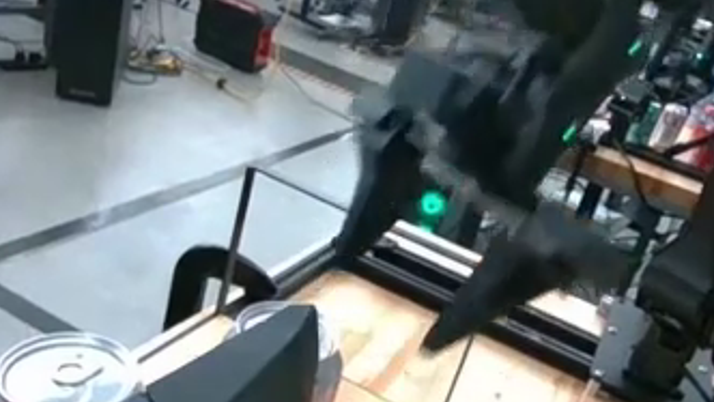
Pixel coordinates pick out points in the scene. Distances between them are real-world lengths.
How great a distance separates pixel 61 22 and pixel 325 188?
4.969 ft

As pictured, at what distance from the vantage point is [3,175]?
275.4cm

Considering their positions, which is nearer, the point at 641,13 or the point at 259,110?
the point at 641,13

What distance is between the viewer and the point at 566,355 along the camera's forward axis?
713 mm

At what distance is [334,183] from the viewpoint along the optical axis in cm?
347.9

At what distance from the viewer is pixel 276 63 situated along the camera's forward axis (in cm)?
524.5

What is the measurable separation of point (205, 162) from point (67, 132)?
1.974 feet

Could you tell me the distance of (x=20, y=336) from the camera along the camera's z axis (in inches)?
75.94

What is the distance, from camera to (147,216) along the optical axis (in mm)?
2747

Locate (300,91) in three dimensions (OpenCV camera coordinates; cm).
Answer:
(-36.7, -73.7, 479.3)

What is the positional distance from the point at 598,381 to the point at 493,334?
12.2cm

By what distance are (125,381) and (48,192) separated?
103.22 inches

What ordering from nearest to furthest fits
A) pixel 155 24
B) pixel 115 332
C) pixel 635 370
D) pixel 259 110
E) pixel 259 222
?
pixel 635 370 < pixel 115 332 < pixel 259 222 < pixel 259 110 < pixel 155 24

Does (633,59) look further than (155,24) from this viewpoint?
No

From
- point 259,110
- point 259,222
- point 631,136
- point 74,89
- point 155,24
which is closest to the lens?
point 631,136

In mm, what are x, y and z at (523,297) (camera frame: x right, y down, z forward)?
(86, 50, 349)

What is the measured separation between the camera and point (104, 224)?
2600 millimetres

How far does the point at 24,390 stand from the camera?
293mm

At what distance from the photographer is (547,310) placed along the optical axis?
805mm

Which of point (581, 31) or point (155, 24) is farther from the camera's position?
point (155, 24)

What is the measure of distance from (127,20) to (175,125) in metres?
0.579

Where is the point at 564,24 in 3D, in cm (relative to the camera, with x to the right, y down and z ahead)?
(10.2, -8.7, 33.3)

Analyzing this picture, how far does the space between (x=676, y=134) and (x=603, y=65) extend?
1586 mm
